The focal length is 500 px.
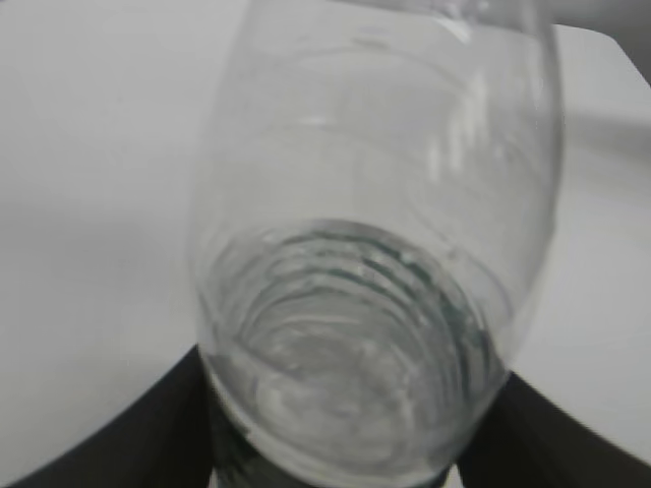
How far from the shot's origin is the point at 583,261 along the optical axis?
24.2 centimetres

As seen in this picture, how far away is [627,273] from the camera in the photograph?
0.783ft

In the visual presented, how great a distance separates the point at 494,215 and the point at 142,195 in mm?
186

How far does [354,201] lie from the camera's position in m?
0.270

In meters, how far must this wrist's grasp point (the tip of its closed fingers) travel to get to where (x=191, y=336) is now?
0.085

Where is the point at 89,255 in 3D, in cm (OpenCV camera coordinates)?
(-9.9, 1.2, 21.0)

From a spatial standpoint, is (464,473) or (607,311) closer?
(464,473)

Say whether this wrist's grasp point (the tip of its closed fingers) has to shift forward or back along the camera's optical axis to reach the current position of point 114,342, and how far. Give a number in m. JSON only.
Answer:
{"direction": "forward", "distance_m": 0.060}

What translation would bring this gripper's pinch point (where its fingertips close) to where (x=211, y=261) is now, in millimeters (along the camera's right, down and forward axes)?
(-53, -20, 101)

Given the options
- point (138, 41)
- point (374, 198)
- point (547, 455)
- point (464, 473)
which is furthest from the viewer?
point (138, 41)

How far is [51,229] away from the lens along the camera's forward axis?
0.220m

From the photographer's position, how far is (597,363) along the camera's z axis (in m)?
0.196

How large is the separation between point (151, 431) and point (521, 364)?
0.499ft

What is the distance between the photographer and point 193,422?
94 mm

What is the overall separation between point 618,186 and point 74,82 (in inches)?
13.44

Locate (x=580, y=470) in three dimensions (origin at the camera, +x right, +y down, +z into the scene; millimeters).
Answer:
(35, 33, 68)

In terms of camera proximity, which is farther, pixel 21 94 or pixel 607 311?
pixel 21 94

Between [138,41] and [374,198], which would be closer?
[374,198]

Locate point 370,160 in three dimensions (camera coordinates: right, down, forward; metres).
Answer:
(0.027, -0.041, 0.303)

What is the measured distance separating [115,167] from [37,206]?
0.144 ft

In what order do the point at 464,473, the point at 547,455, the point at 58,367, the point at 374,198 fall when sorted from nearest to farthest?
the point at 547,455
the point at 464,473
the point at 58,367
the point at 374,198

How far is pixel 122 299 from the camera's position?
0.195 metres

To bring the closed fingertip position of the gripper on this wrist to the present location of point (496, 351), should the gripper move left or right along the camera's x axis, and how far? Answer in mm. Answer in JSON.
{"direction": "right", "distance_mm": 67}

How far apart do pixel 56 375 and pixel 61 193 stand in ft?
0.339

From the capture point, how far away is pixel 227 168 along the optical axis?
0.911 feet

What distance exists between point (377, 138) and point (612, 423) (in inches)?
8.00

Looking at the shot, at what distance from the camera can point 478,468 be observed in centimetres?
9.8
